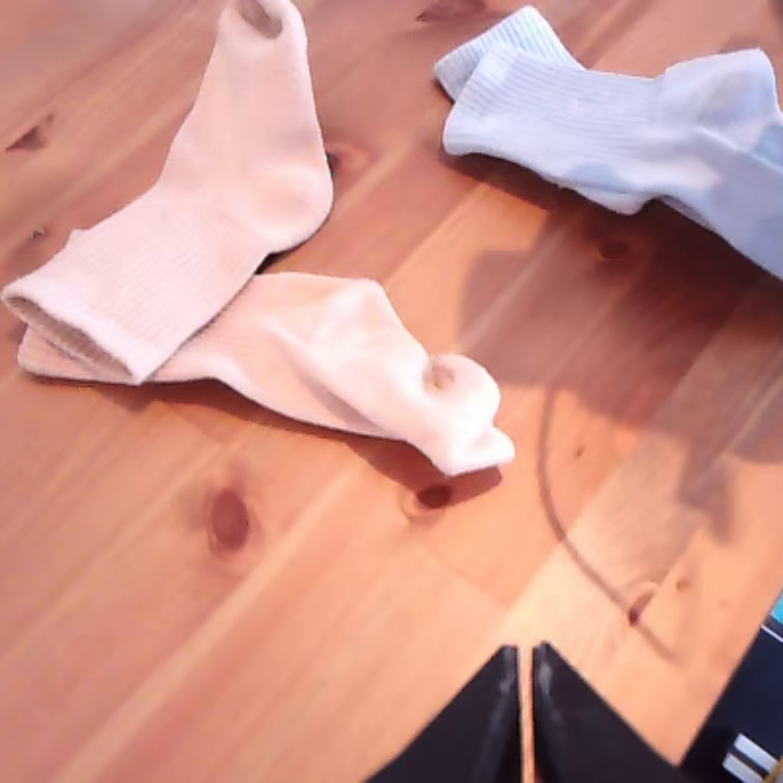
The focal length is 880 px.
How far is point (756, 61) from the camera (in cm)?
39.4
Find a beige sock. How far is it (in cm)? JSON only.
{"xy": [138, 282], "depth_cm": 38.4}
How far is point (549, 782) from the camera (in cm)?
10.8
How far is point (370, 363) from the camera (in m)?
0.370
